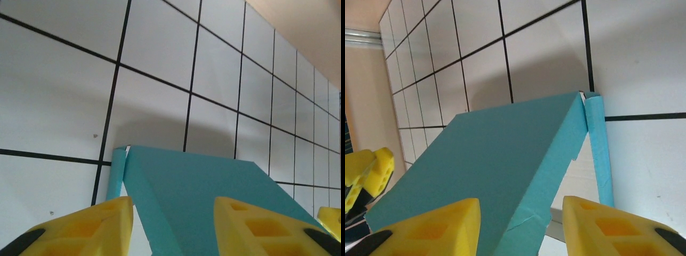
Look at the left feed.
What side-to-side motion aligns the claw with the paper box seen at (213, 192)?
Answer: Right by 0.036m.
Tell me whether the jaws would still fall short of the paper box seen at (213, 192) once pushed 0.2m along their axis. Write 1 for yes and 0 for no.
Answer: 0
